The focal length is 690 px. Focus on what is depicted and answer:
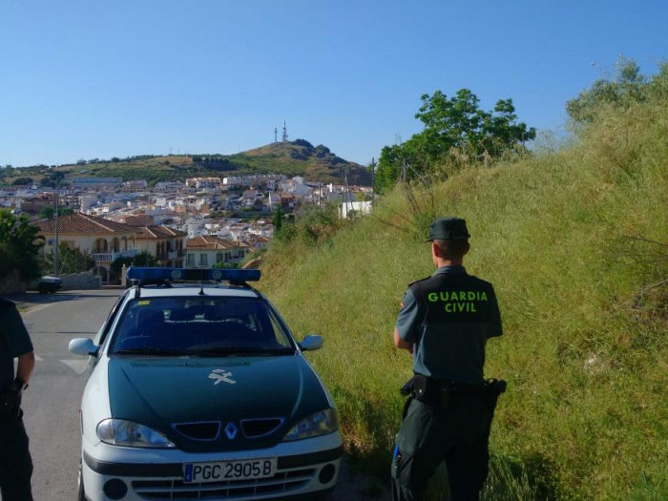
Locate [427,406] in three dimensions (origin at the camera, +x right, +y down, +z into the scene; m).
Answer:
(0.48, 0.80, 3.56)

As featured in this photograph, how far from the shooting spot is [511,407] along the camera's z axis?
4941 mm

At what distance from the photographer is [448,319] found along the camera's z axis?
12.0ft

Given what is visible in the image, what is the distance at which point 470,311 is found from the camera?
368 cm

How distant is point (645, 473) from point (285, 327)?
10.5ft

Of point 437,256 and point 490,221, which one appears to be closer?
point 437,256

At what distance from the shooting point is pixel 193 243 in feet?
261

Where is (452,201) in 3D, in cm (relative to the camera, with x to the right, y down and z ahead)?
(201, -82, 1167)

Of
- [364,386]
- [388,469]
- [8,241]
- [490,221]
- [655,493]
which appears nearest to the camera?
[655,493]

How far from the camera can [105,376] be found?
485 centimetres

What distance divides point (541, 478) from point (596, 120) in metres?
6.47

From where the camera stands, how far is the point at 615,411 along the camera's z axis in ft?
13.7

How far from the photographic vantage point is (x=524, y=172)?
378 inches

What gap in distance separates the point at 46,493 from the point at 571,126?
8184 mm

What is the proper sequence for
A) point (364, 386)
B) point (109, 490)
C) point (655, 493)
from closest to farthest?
point (655, 493), point (109, 490), point (364, 386)

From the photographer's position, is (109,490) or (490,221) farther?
(490,221)

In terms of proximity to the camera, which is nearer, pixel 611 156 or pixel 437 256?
pixel 437 256

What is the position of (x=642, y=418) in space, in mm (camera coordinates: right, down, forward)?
(1793, 974, 3985)

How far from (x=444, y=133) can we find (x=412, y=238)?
21.1m

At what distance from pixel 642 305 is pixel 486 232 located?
359cm

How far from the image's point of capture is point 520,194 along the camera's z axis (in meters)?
9.00

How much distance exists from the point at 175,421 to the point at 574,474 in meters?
2.40

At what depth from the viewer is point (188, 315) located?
5.87 meters
